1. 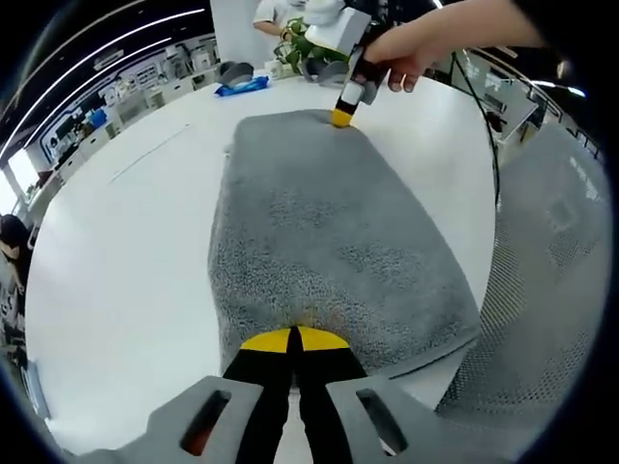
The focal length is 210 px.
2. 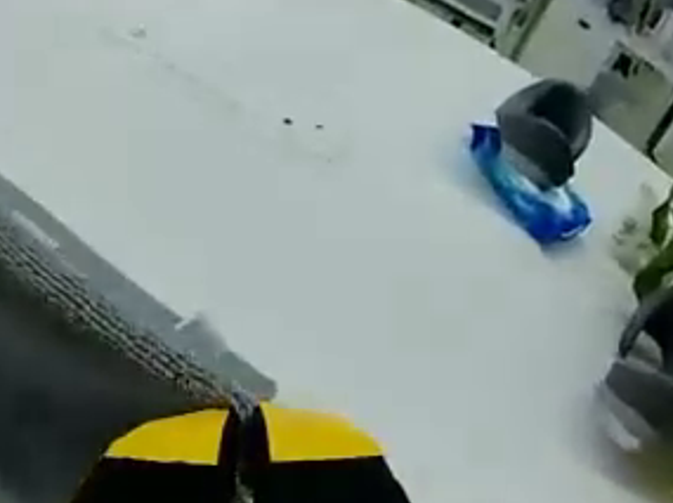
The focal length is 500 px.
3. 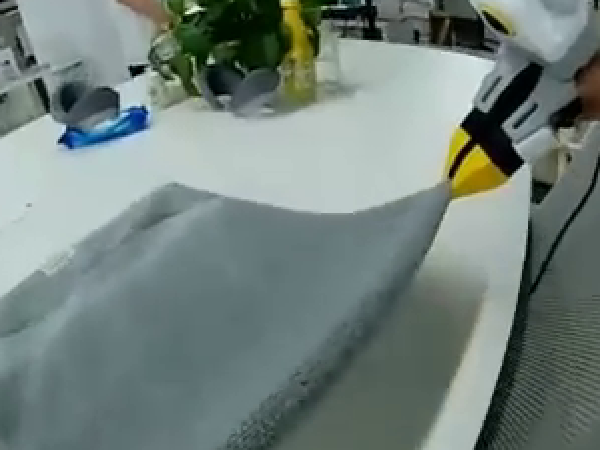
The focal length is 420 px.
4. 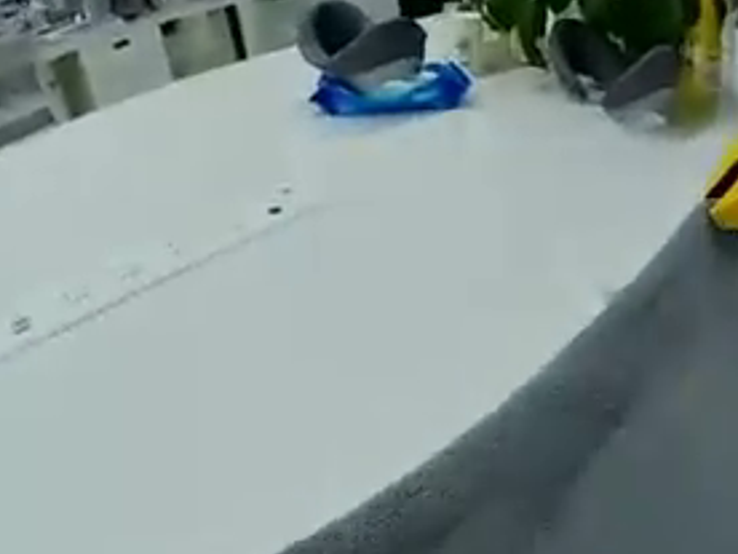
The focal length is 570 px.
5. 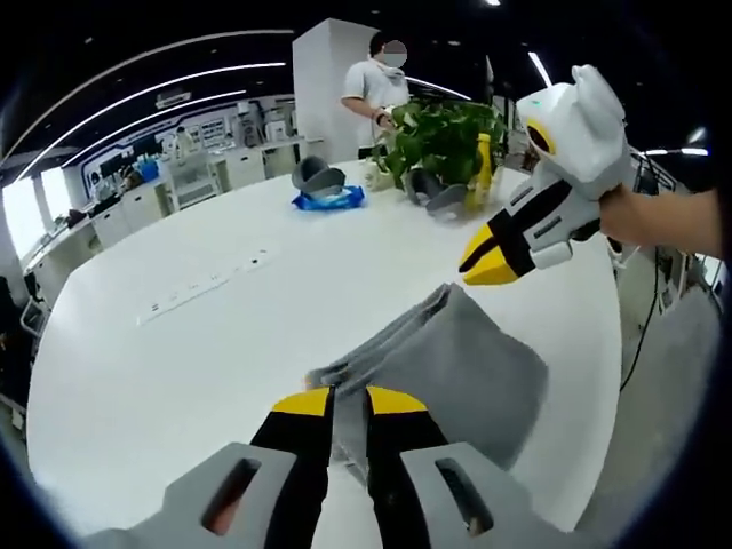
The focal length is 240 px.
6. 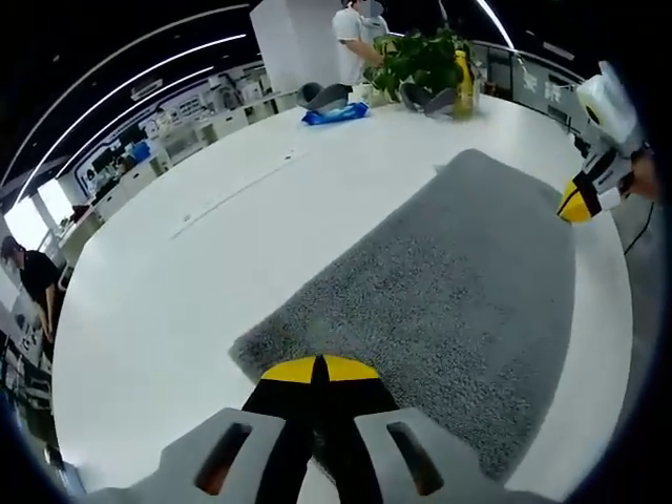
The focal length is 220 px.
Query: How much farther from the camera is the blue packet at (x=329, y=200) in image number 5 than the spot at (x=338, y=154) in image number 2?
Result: 3.6 inches
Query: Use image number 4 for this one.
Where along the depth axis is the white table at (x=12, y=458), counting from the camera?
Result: 8.8 inches
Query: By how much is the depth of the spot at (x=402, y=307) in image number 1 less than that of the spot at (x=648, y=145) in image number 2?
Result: 128.1 inches
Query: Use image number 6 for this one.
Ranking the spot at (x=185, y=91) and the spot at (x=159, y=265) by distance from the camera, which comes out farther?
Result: the spot at (x=185, y=91)
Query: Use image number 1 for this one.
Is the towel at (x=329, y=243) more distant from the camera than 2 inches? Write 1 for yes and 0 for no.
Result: 1
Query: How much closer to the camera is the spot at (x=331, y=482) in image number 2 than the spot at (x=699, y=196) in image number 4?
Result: 12.7 inches
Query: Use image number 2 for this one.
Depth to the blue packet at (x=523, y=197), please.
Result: 20.4 inches
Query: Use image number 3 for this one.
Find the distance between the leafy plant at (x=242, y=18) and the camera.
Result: 29.0 inches
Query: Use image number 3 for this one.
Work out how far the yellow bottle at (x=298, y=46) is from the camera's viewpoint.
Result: 30.0 inches
